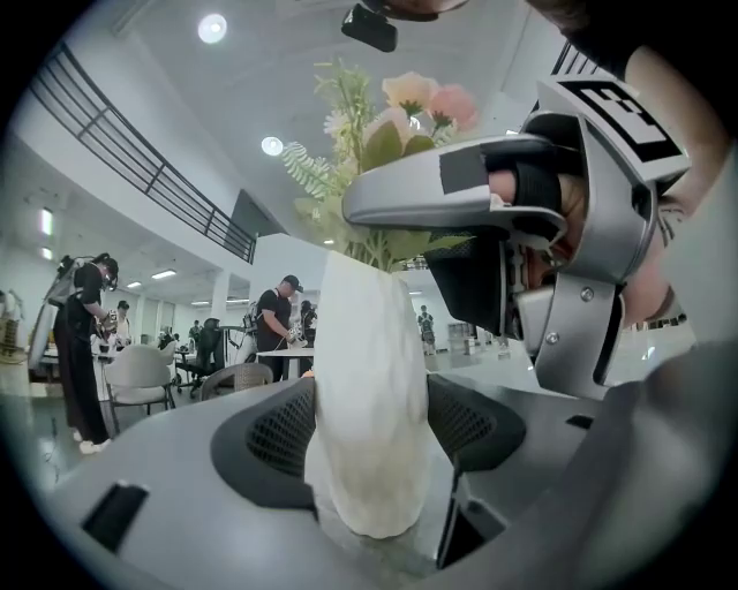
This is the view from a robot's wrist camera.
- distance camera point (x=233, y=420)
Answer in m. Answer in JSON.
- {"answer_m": 0.039}
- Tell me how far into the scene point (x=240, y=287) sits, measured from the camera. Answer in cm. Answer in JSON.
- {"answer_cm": 355.9}
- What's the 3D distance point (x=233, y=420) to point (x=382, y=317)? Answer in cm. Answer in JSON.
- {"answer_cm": 7.6}
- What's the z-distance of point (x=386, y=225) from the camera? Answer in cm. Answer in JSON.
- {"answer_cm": 8.4}
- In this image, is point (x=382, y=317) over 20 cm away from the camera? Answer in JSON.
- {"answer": false}
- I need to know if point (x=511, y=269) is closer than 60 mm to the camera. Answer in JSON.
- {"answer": false}
